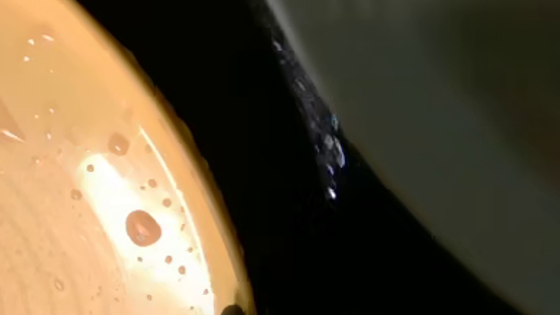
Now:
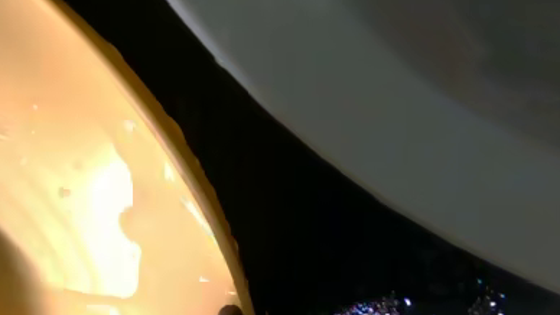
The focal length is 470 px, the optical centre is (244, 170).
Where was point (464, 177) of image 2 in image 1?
out of view
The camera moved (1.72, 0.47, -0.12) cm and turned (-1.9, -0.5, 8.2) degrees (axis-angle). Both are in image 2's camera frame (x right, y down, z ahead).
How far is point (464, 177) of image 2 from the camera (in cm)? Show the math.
In image 1: out of view, so can't triangulate
Estimated depth ≈ 7.2 cm
